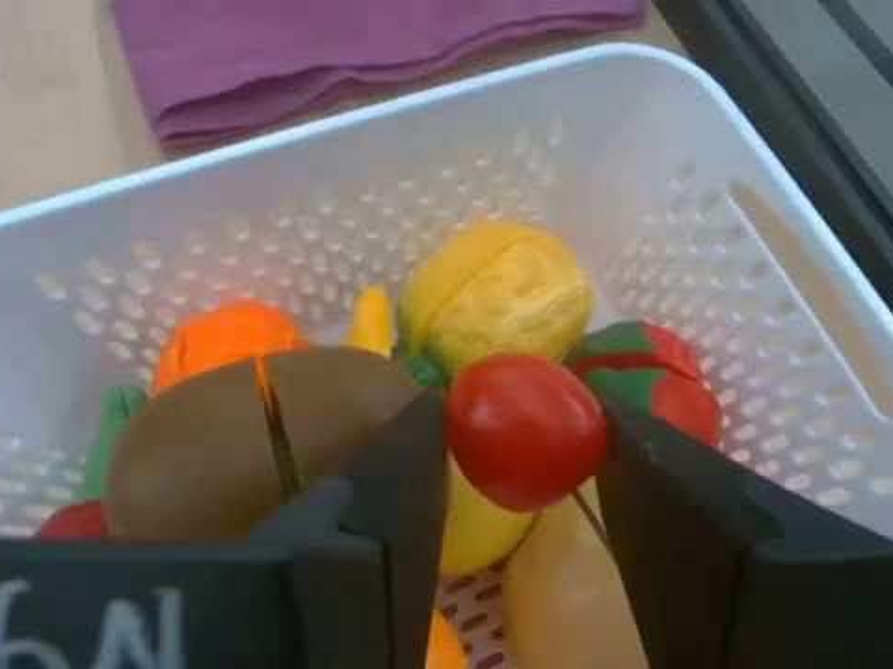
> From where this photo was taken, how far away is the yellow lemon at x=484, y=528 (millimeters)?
153 millimeters
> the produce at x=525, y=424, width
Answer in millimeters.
26 millimeters
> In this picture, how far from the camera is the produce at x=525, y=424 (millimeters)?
93 millimeters
